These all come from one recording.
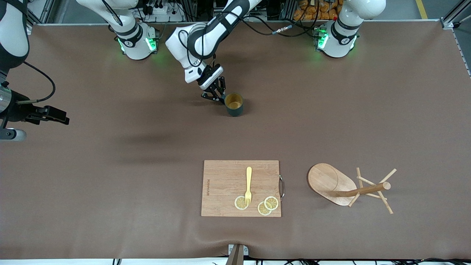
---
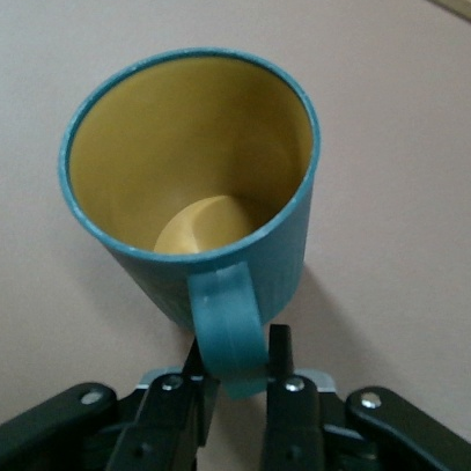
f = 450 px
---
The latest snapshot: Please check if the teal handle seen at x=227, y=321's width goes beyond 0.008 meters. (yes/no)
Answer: yes
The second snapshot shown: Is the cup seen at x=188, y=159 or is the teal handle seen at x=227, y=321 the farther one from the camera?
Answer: the cup
